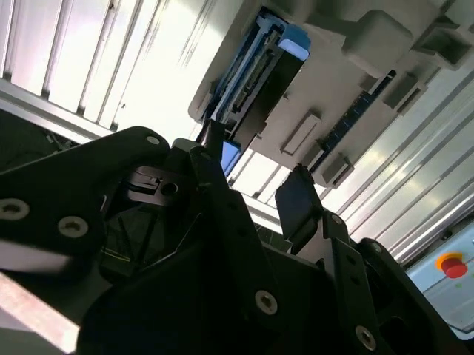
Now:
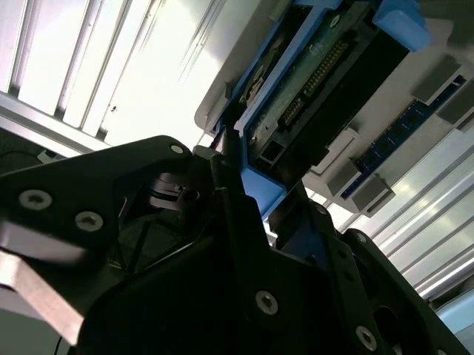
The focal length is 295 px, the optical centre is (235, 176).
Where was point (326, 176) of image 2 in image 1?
[296, 155]
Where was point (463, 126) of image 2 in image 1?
[402, 109]
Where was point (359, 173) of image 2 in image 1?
[322, 151]
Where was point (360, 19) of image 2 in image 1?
[273, 42]
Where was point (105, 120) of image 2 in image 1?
[117, 115]
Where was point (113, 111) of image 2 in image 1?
[123, 107]
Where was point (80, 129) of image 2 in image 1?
[97, 123]
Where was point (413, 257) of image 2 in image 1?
[381, 226]
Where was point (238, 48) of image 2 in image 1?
[219, 54]
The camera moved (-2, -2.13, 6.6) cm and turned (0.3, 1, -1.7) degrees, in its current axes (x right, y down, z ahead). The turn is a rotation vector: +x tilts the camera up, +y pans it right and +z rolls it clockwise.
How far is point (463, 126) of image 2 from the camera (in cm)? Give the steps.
Match in image 1: (402, 109)
Lens distortion: small
Without the rotation = (402, 109) rotated by (-0.3, -1, 1.7) degrees = (397, 116)
Parallax in x = 397 − 463 = -66 px
Pixels from centre = 397 − 235 = 162 px
Depth = (focal length × move right − pixels from centre × move ahead) / parallax = (295 × (-2) − 162 × 6.6) / (-66) = (-590 − 1069.2) / (-66) = -1659.2 / (-66) = 25.1 cm
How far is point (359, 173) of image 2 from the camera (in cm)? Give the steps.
Match in image 1: (322, 151)
Lens distortion: small
Without the rotation = (322, 151) rotated by (-0.3, -1, 1.7) degrees = (317, 155)
Parallax in x = 317 − 359 = -42 px
Pixels from centre = 317 − 235 = 82 px
Depth = (focal length × move right − pixels from centre × move ahead) / parallax = (295 × (-2) − 82 × 6.6) / (-42) = (-590 − 541.2) / (-42) = -1131.2 / (-42) = 26.9 cm
